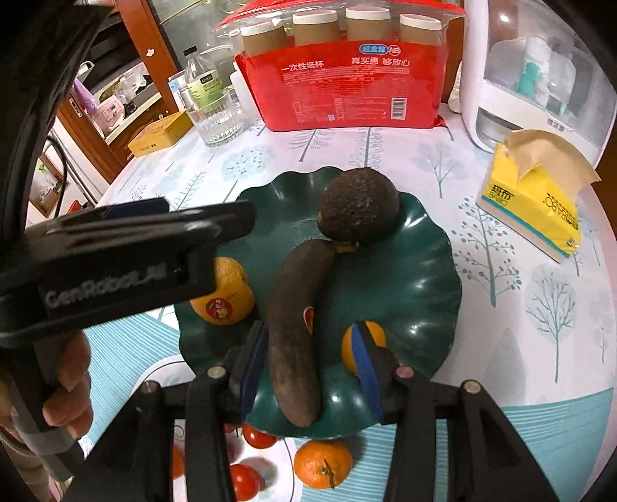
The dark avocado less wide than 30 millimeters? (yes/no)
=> No
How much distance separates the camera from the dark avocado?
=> 172 millimeters
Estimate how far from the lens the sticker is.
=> 161 millimeters
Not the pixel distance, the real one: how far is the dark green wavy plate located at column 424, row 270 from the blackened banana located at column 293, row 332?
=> 114 millimeters
